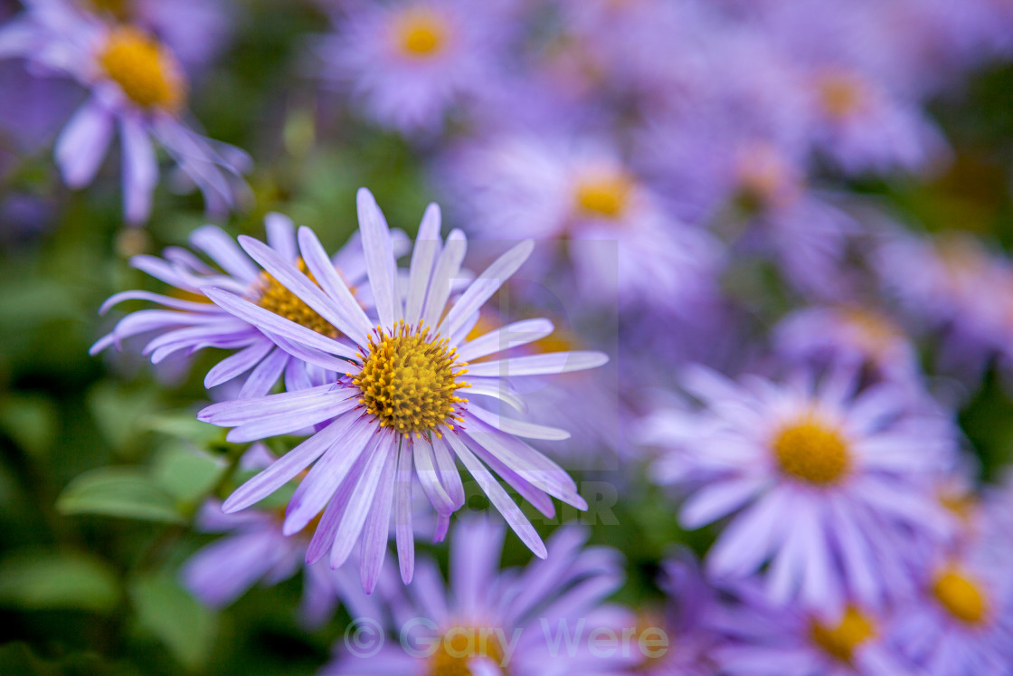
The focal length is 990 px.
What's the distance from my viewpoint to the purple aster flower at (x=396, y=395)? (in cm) Approximately 10.3 cm.
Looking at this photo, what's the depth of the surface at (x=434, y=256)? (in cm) Approximately 10.9 cm.
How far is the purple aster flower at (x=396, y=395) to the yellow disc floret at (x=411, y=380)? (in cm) Approximately 0.2 cm.
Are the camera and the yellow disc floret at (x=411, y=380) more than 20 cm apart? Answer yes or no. No.
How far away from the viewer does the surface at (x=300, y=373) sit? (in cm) Approximately 10.2 cm.
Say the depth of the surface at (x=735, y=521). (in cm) Approximately 14.6 cm.
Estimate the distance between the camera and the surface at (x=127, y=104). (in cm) Approximately 15.0 cm.
